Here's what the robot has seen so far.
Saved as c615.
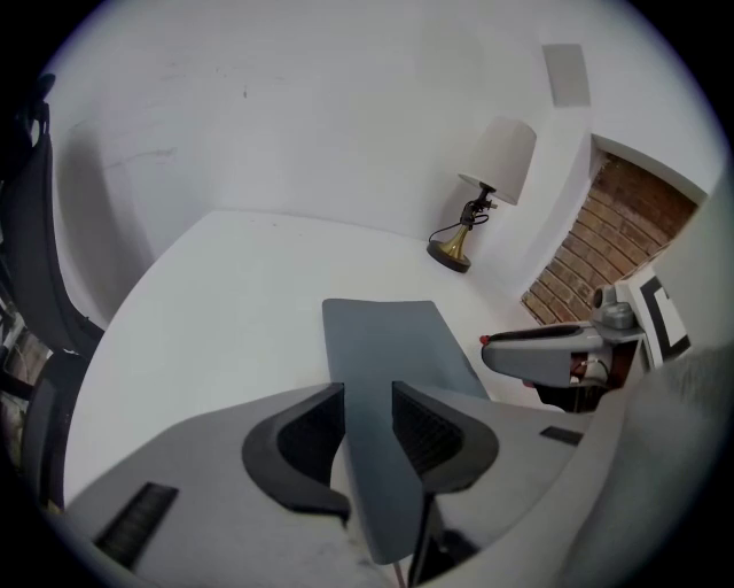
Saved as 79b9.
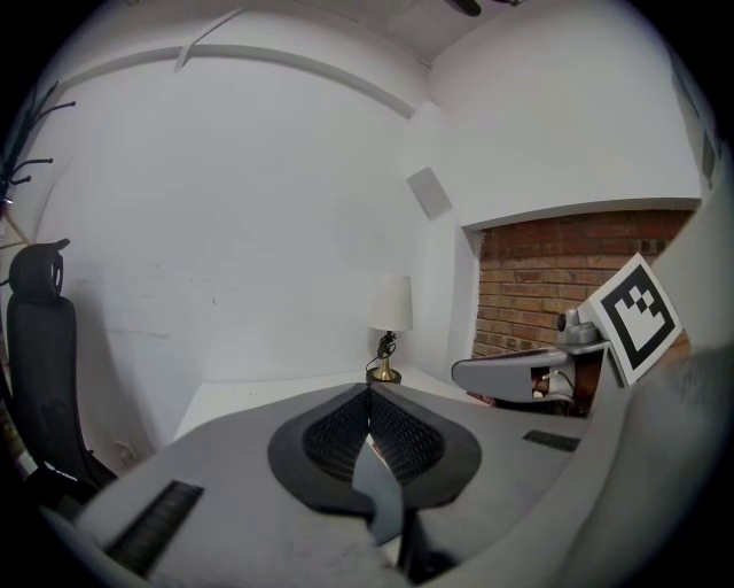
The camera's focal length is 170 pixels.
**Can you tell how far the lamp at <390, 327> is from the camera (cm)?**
53.4 cm

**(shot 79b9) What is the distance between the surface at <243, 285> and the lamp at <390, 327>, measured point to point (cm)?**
48.1 cm

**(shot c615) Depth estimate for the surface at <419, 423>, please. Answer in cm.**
7.4 cm

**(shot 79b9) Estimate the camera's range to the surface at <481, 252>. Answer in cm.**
80.3 cm

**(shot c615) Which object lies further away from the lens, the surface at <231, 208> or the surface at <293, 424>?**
the surface at <231, 208>

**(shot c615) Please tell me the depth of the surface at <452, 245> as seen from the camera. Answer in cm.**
43.5 cm

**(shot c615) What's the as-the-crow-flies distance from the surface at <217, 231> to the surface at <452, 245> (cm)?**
53.7 cm

